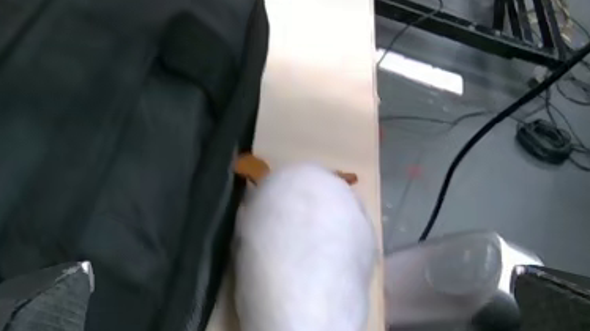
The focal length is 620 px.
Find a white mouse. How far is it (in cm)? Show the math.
Location: (306, 251)
Opposite edges: (237, 273), (371, 273)
Apparent size = 371 - 237 = 134 px
True size ≈ 5.6 cm
Depth = focal length · true size / apparent size = 620 · 5.6 / 134 = 25.9 cm
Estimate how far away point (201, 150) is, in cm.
25.3
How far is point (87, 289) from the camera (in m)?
0.105
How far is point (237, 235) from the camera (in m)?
0.254
